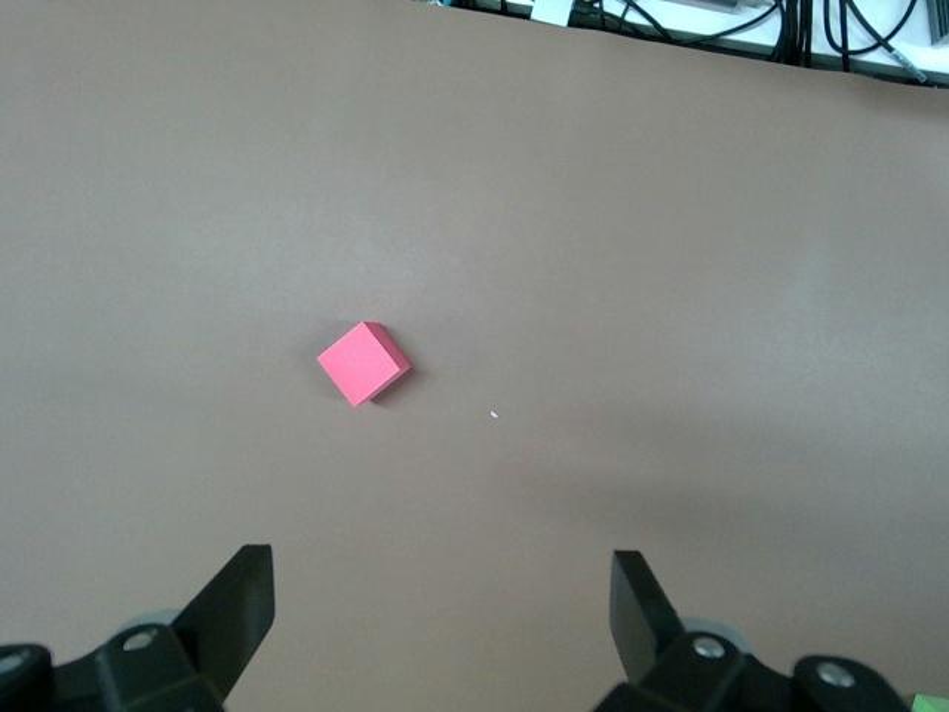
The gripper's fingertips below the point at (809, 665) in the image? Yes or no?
No
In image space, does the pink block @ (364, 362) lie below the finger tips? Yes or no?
No
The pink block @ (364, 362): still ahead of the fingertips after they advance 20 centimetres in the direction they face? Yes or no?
Yes
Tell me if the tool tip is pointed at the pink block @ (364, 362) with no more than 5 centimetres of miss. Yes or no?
No
